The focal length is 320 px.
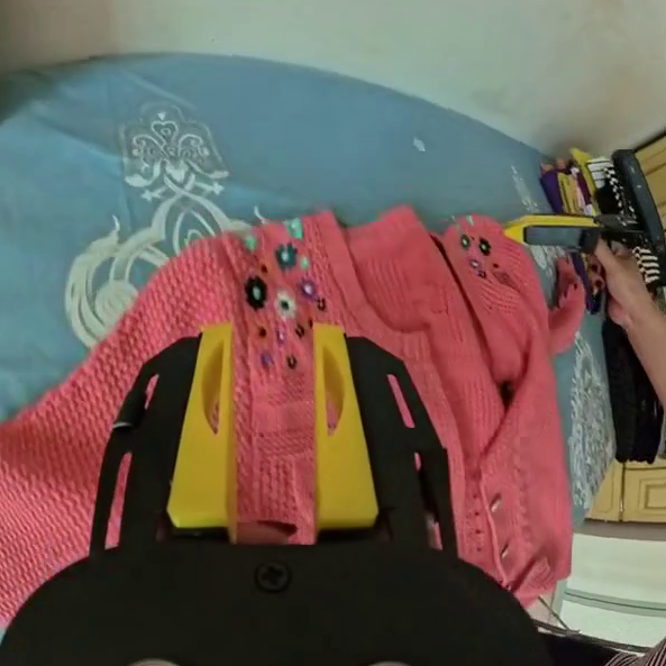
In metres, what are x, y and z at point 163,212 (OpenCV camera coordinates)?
(-0.147, -0.110, 0.242)

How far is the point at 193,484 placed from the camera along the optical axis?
6.3 cm

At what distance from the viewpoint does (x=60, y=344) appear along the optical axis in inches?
7.14

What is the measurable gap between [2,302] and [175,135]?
0.766 feet

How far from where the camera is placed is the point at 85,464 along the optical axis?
0.166m

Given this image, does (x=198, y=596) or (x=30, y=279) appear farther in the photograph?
(x=30, y=279)

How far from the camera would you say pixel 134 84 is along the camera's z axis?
0.246m

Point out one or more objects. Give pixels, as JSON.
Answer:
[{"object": "pink sweater", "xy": [461, 385]}]

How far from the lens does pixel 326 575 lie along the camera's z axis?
0.155 ft

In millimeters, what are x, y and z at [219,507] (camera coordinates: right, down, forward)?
(-24, 38, 60)

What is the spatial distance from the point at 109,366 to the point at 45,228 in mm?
142

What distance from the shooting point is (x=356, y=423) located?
0.085 meters

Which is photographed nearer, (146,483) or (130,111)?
(146,483)

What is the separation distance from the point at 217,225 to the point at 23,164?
213 millimetres

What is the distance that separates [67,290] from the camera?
0.627 ft

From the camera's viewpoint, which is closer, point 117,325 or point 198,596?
point 198,596

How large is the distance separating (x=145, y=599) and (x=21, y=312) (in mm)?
257

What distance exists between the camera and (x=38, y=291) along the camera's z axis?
0.583 ft
